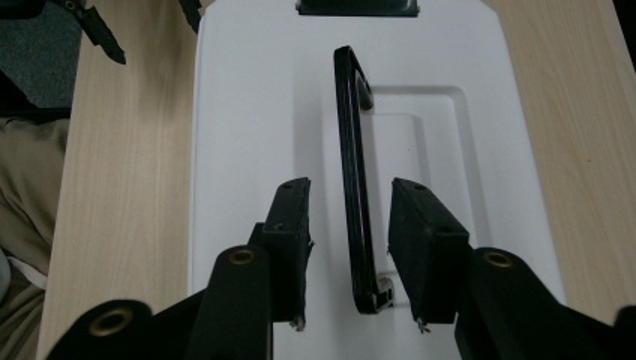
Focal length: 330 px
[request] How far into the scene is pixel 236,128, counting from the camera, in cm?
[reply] 16.6 centimetres.
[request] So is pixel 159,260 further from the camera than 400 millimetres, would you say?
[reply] Nope.
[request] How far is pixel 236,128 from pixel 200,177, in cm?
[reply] 3.1 centimetres.
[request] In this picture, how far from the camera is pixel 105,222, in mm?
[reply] 284 millimetres.
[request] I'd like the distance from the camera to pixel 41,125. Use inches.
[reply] 15.4 inches.
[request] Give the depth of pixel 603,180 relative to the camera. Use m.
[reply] 0.336 metres.
